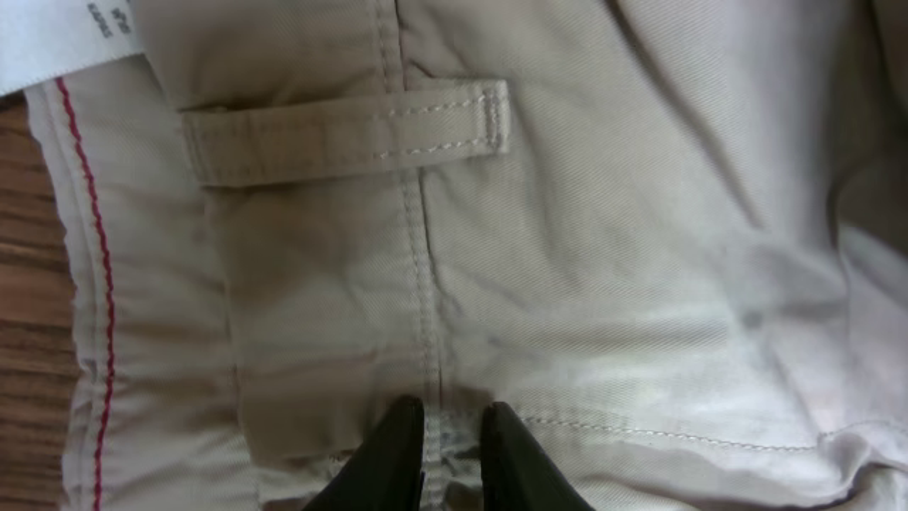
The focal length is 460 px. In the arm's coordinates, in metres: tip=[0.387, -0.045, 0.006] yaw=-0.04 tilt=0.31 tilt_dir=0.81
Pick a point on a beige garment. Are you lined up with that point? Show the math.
Beige garment: pixel (544, 205)
Spot straight below the gripper: (449, 414)
Offset right in the image ≈ 0.018 m
Offset up in the image ≈ 0.044 m
Image right, in the arm's axes = (cos(yaw), sin(yaw)) = (cos(-0.04), sin(-0.04)) = (0.999, -0.040)
Image up, in the arm's axes = (-sin(yaw), cos(yaw)) = (0.040, 0.999)
Move = offset right × image right + offset up × image up = 0.018 × (0.999, -0.040) + 0.044 × (0.040, 0.999) = (0.020, 0.043) m
Target = tip + move = (0.387, -0.045) + (0.020, 0.043) = (0.407, -0.002) m
Length of the move = √(0.020² + 0.043²) = 0.047 m
Lined up (within 0.02 m)? 0.047 ≥ 0.02, so no
